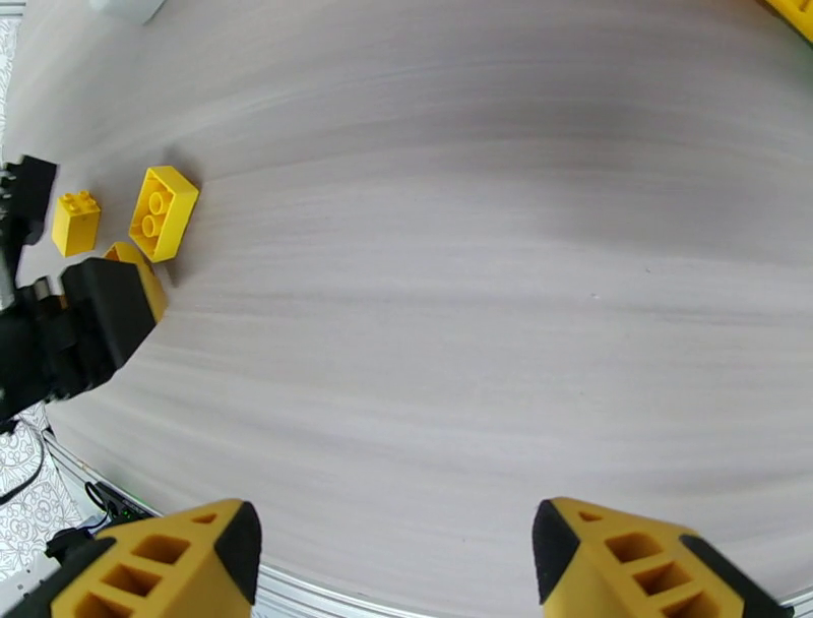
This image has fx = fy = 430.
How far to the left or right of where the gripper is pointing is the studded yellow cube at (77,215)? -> Left: 245 mm
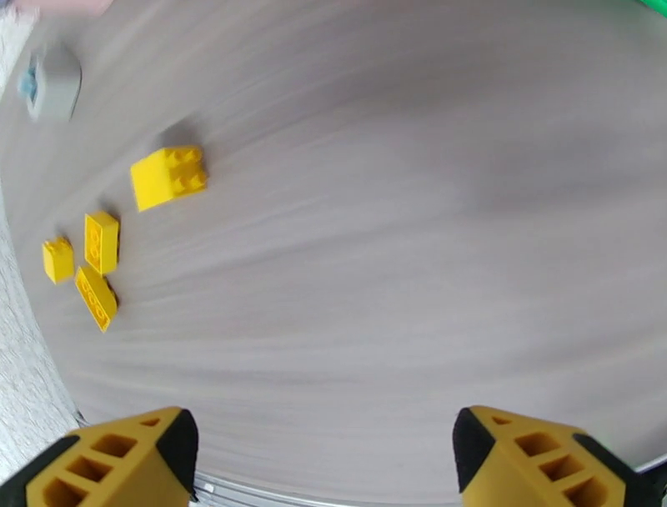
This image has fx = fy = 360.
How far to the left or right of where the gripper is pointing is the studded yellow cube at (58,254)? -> Left: 307 mm
